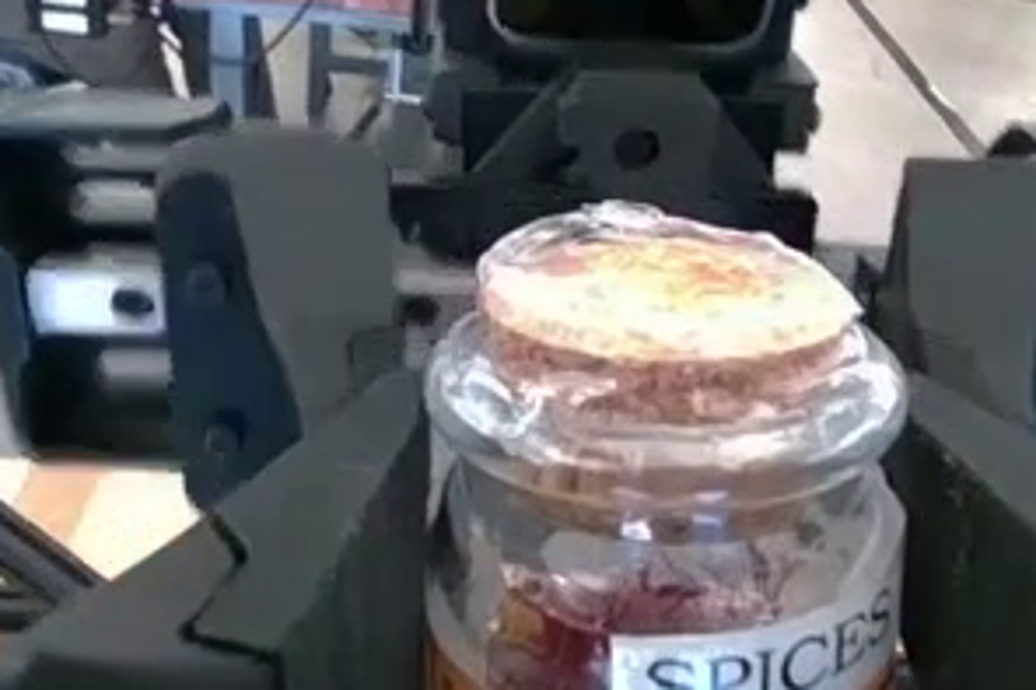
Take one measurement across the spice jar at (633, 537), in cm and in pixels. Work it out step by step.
Physical size: about 3.7 cm
Opposite edges: (435, 537), (901, 537)
Size in the image = 901 - 435 = 466 px
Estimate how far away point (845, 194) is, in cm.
320.4
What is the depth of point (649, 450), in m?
0.078
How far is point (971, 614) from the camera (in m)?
0.083
